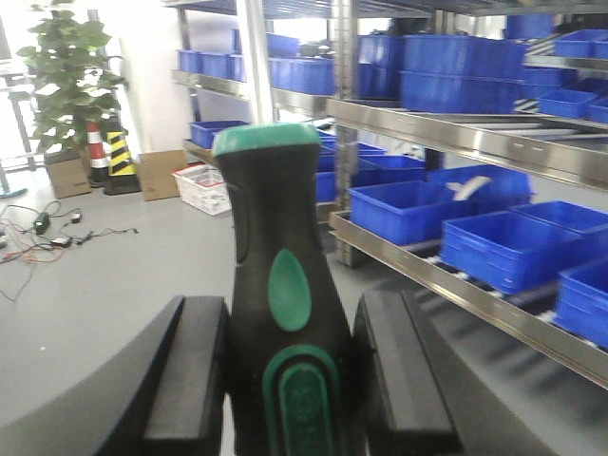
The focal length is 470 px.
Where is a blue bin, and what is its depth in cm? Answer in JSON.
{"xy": [404, 213], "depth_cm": 181.8}
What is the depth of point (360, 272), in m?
2.38
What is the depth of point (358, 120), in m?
1.84
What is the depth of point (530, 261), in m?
1.57
